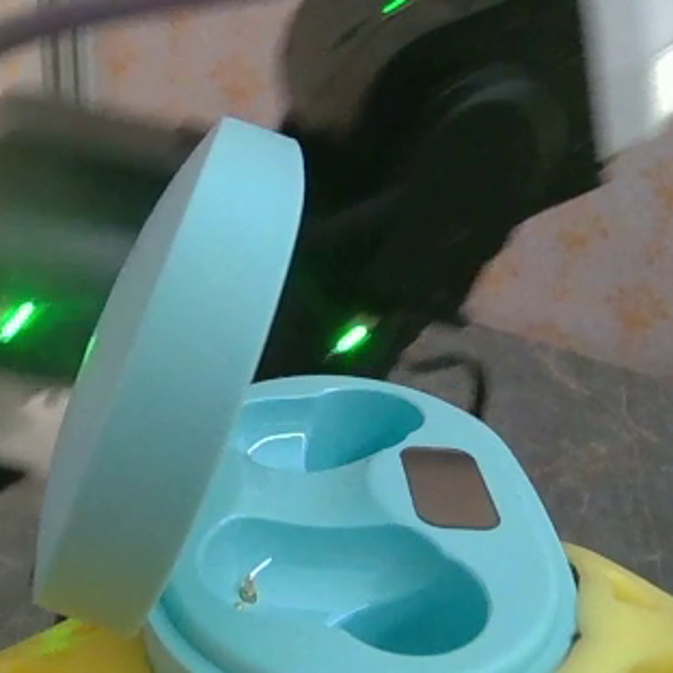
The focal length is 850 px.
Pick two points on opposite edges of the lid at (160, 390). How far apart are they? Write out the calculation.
Actual size ≈ 4.6 cm
Edge pixels: (77, 615), (258, 127)
Size in the image = sqrt((258 - 77)^2 + (615 - 127)^2) = 520 px
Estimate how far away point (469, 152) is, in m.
0.185
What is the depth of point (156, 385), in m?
0.065
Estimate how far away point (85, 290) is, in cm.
19.3
